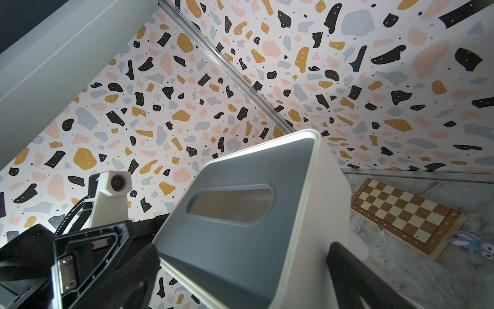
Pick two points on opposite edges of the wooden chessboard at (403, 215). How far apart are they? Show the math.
Real size: about 12.3 cm
Edge pixels: (392, 234), (417, 195)
Size in the image = sqrt((417 - 392)^2 + (234 - 195)^2) = 46 px
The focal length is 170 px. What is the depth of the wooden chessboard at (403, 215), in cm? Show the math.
Distance = focal length * real size / size in the image = 170 * 12.3 / 46 = 45.5 cm
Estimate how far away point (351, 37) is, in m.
0.382
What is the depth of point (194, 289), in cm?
11.3
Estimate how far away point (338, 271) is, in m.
0.085
